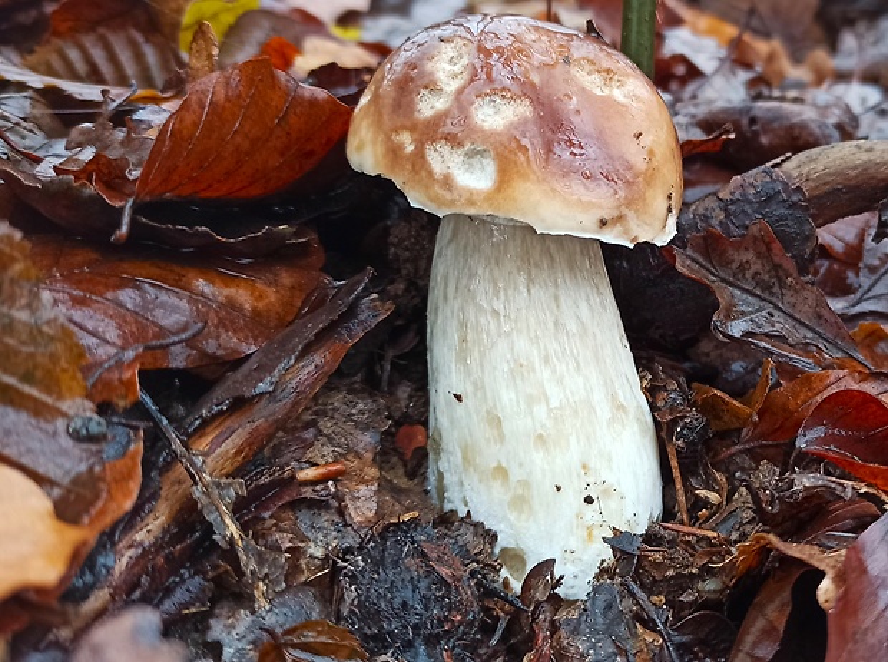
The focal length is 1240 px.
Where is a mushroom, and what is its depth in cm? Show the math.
Pixel: (532, 274)
Endpoints: (502, 16), (566, 596)
Size in pixels = √((566 − 502)² + (596 − 16)²) = 584 px
Physical size ≈ 12.6 cm
Distance = focal length × physical size / size in pixels = 1240 × 12.6 / 584 = 26.8 cm
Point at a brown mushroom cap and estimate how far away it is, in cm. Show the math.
Pixel: (522, 131)
Endpoints: (367, 90), (679, 171)
Size in pixels = √((679 − 367)² + (171 − 90)²) = 322 px
Physical size ≈ 6.3 cm
Distance = focal length × physical size / size in pixels = 1240 × 6.3 / 322 = 24.3 cm
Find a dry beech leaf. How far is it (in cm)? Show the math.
Pixel: (172, 303)
Endpoints: (58, 303), (315, 285)
Size in pixels = √((315 − 58)² + (303 − 285)²) = 258 px
Physical size ≈ 5.2 cm
Distance = focal length × physical size / size in pixels = 1240 × 5.2 / 258 = 25.0 cm
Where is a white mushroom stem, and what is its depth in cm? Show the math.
Pixel: (534, 399)
Endpoints: (489, 218), (583, 593)
Size in pixels = √((583 − 489)² + (593 − 218)²) = 387 px
Physical size ≈ 8.5 cm
Distance = focal length × physical size / size in pixels = 1240 × 8.5 / 387 = 27.2 cm
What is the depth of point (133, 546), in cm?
22.7
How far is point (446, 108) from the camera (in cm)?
24.2
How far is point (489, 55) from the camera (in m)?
0.246
